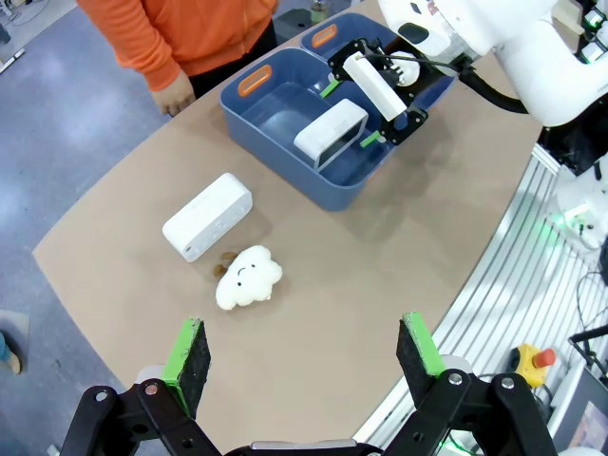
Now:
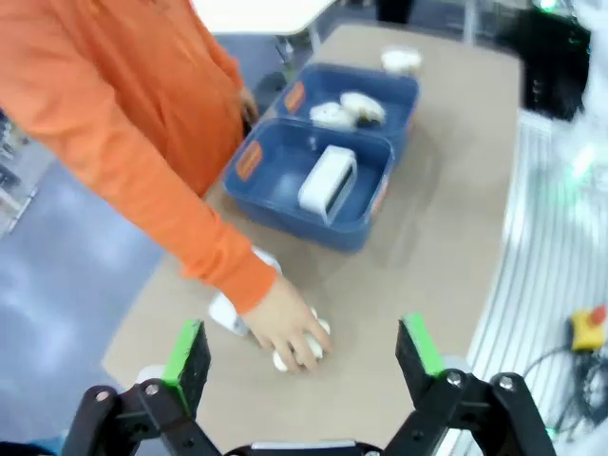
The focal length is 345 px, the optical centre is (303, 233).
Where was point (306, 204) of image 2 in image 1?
[301, 146]
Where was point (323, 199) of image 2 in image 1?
[320, 148]
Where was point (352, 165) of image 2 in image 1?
[361, 126]
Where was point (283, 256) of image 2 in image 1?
[258, 190]
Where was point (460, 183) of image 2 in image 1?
[460, 181]
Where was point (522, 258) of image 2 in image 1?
[489, 276]
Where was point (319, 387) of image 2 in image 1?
[256, 342]
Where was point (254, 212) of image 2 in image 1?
[242, 134]
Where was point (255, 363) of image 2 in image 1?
[195, 296]
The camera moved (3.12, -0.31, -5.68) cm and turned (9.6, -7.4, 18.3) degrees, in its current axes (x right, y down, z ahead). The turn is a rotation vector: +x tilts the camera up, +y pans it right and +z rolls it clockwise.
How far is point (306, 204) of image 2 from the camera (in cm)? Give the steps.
Match in image 1: (301, 146)
Lens distortion: small
Corrected for the turn = (301, 146) rotated by (-9.6, 7.4, -18.3) degrees = (327, 202)
Disparity in x = 327 − 306 = 21 px
Pixels from centre = 327 − 303 = 24 px
Depth = (focal length × move right − pixels from centre × move ahead) ÷ disparity = (345 × 3.12 − 24 × (-5.68)) ÷ 21 = (1076.4 − (-136.32)) ÷ 21 = 1212.72 ÷ 21 = 57.7 cm
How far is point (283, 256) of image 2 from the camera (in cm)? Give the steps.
Match in image 1: (258, 190)
Lens distortion: small
Corrected for the turn = (258, 190) rotated by (-9.6, 7.4, -18.3) degrees = (300, 256)
Disparity in x = 300 − 283 = 17 px
Pixels from centre = 300 − 303 = -3 px
Depth = (focal length × move right − pixels from centre × move ahead) ÷ disparity = (345 × 3.12 − (-3) × (-5.68)) ÷ 17 = (1076.4 − 17.04) ÷ 17 = 1059.36 ÷ 17 = 62.3 cm
